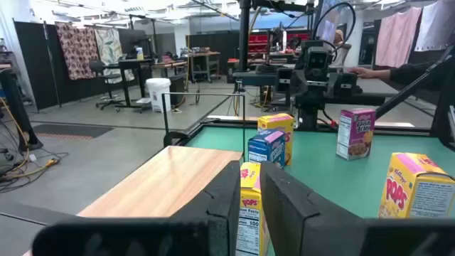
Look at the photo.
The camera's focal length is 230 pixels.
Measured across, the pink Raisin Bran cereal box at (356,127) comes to 82 mm.
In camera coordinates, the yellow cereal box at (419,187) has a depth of 271 mm.
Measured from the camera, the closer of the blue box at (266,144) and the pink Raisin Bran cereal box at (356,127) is the blue box.
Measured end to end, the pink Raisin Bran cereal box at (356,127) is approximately 124 mm.
